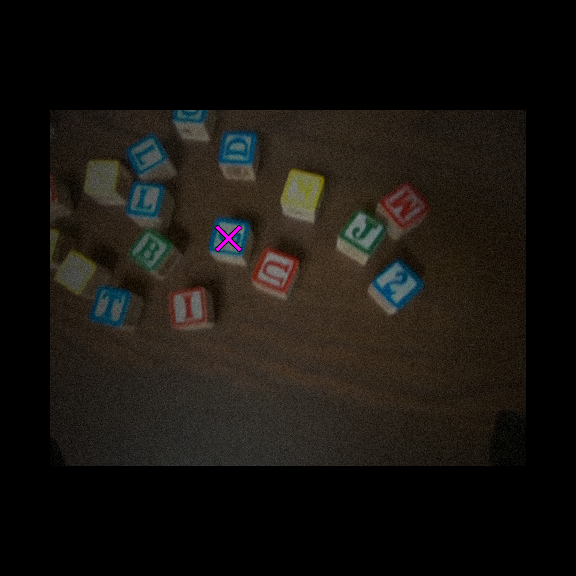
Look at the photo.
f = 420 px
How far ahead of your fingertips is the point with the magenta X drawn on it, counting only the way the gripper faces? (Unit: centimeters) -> Looking down the gripper's axis, the fingertips are behind the point with the magenta X drawn on it by 26.9 centimeters.
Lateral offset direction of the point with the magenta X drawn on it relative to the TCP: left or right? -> From the hand's current position, the point with the magenta X drawn on it is to the left.
